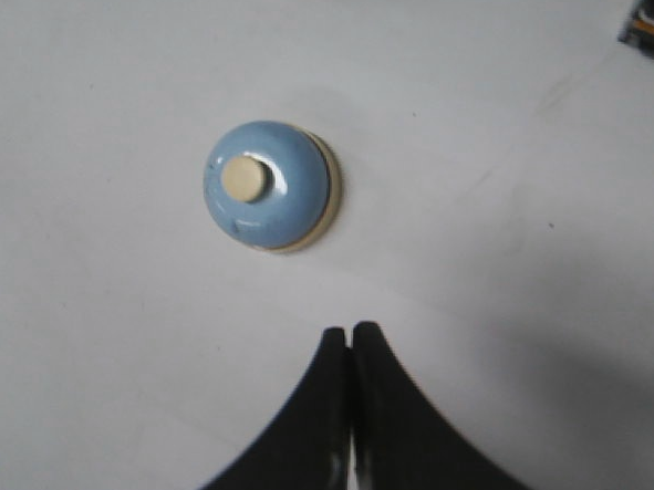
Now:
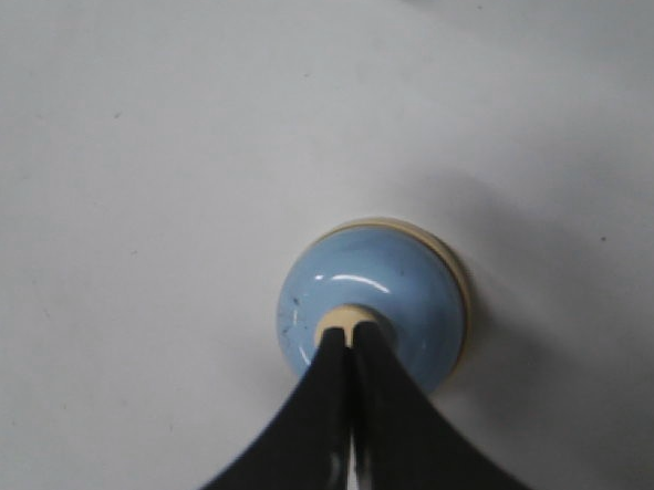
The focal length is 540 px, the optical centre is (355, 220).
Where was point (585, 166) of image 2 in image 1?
[393, 73]
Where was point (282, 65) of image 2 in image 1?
[199, 38]
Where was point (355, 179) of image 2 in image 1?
[252, 103]
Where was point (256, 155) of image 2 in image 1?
[187, 97]
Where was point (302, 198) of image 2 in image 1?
[219, 121]
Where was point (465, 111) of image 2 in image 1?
[316, 50]
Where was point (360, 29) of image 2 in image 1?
[246, 9]
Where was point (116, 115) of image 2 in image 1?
[94, 86]
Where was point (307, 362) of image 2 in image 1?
[221, 206]
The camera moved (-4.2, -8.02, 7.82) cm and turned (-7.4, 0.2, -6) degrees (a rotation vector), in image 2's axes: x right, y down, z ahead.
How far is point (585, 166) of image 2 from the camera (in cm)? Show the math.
Same point in image 1: (393, 73)
Lens distortion: small
Corrected for the turn = (393, 73) rotated by (7.4, -0.2, 6) degrees = (412, 0)
Shift in x = 412 - 585 = -173 px
Pixels from centre = 412 - 355 = 57 px
Depth = (focal length · move right - pixels from centre · move ahead) / shift = (540 · (-4.2) - 57 · 7.82) / (-173) = (-2268 - 445.74) / (-173) = -2713.74 / (-173) = 15.7 cm
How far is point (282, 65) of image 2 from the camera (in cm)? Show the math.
Same point in image 1: (199, 38)
Lens distortion: small
Corrected for the turn = (199, 38) rotated by (7.4, -0.2, 6) degrees = (213, -61)
Shift in y = -61 - 65 = -126 px
Pixels from centre = -61 - 220 = -281 px
Depth = (focal length · move down - pixels from centre · move ahead) / shift = (540 · (-8.02) - (-281) · 7.82) / (-126) = (-4330.8 - (-2197.42)) / (-126) = -2133.38 / (-126) = 16.9 cm
